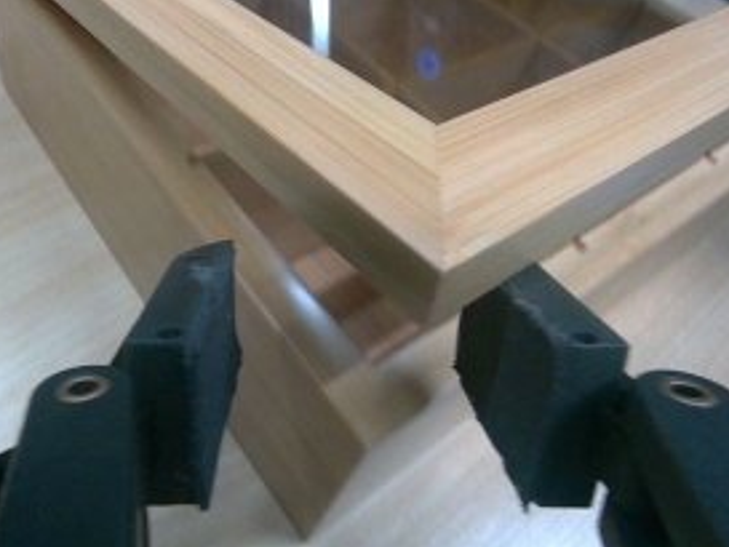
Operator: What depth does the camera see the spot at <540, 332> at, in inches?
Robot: 3.0
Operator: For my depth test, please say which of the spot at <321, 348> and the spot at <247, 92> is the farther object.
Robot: spot at <321, 348>
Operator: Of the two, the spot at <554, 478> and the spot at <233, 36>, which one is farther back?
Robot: spot at <233, 36>
